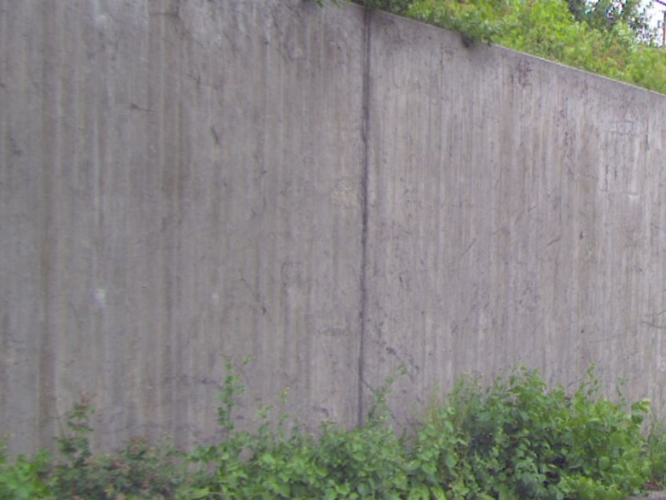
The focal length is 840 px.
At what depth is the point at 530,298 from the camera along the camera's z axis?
7382mm

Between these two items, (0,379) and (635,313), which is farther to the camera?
(635,313)

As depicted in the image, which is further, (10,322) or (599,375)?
(599,375)

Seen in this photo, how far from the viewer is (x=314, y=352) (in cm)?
648

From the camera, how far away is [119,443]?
16.6 ft

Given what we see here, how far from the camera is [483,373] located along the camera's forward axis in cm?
713

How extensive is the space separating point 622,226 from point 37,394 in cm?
523

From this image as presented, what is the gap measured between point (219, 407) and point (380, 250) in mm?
1848

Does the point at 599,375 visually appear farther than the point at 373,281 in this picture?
Yes

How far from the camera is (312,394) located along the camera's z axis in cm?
645

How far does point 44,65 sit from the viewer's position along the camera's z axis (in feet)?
19.3

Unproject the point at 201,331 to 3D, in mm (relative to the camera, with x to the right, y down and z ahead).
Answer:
(-905, 553, 6153)

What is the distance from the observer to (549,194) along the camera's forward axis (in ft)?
24.6

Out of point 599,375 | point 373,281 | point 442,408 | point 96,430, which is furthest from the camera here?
point 599,375

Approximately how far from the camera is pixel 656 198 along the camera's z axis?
8.06m

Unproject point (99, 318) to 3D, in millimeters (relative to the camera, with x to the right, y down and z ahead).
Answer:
(-1511, 446, 5900)

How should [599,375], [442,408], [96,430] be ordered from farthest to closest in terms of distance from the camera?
1. [599,375]
2. [96,430]
3. [442,408]

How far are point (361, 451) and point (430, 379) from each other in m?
1.17

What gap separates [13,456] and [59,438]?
0.97 metres

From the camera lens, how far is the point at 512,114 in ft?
24.1

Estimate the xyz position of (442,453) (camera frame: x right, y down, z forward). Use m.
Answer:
(0.74, 1.32, 5.59)

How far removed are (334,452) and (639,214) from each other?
4219mm

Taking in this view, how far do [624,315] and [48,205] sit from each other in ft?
16.8
